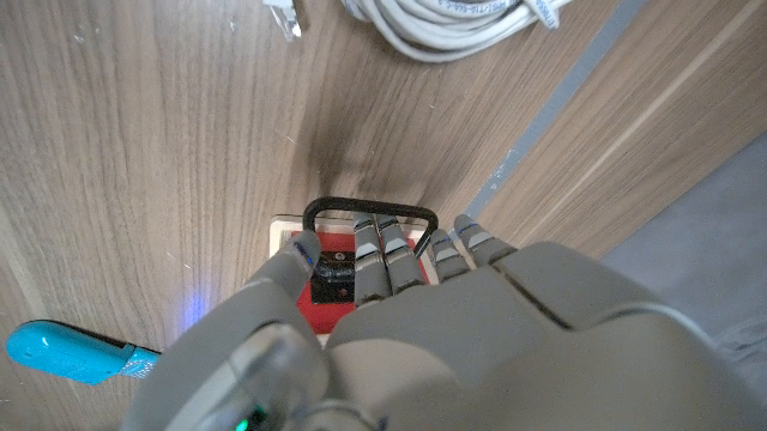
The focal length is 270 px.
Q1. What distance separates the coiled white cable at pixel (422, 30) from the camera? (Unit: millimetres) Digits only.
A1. 134

